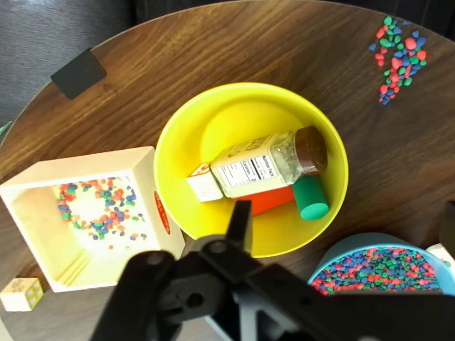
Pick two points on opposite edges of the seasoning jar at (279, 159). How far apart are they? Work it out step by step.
Actual size ≈ 11.0 cm
Endpoints: (215, 177), (325, 148)
Size in pixels = √((325 − 215)² + (177 − 148)²) = 114 px
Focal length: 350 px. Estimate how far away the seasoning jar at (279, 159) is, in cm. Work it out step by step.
Distance = focal length × actual size ÷ size in pixels = 350 × 11.0 ÷ 114 = 33.8 cm
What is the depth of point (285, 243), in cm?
35.2
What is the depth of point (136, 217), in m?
0.410
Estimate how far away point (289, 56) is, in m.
0.338
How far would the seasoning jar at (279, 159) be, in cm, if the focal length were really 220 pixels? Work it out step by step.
Distance = focal length × actual size ÷ size in pixels = 220 × 11.0 ÷ 114 = 21.2 cm
